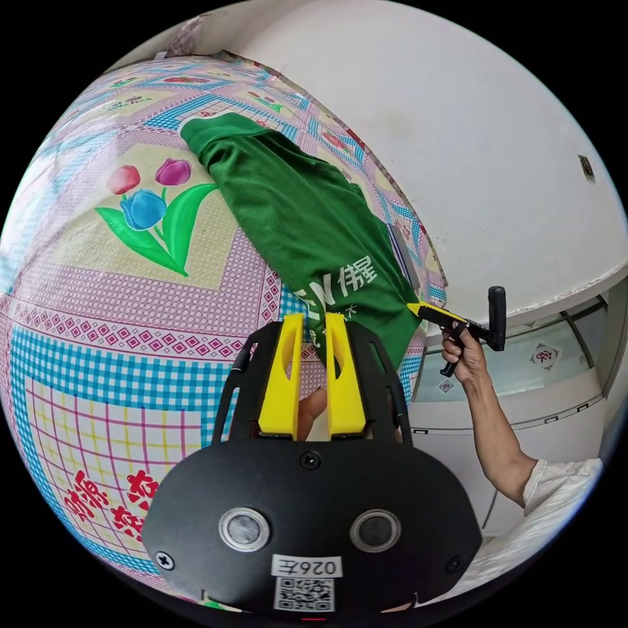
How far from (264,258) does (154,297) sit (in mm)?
100

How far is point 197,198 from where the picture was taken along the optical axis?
0.409 feet

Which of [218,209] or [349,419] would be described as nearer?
[349,419]

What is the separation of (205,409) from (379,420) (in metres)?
0.12

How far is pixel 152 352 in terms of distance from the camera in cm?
9.6

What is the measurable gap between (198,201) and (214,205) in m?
0.02

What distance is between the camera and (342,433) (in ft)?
0.20

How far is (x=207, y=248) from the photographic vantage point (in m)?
0.13

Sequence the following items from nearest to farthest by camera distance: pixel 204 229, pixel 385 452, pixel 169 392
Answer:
pixel 385 452
pixel 169 392
pixel 204 229

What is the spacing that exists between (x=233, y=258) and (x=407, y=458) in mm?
172

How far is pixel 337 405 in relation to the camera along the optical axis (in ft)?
0.23

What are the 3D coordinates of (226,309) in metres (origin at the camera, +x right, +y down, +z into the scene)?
(-0.072, -0.008, 0.136)

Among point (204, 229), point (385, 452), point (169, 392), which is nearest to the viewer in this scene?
point (385, 452)

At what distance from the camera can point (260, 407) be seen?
68 millimetres

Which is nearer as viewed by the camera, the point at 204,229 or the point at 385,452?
the point at 385,452

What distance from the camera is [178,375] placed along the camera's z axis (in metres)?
0.10

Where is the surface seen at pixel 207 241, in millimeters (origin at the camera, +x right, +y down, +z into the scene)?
(-91, -66, 130)

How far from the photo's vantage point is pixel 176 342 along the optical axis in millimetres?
108

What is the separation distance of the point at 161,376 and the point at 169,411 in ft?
0.08

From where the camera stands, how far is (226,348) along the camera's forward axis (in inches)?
5.20

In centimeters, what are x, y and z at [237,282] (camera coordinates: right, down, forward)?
(-6.6, -3.2, 14.4)

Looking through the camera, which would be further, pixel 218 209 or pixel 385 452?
pixel 218 209

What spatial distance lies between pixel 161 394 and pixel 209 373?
0.132 ft
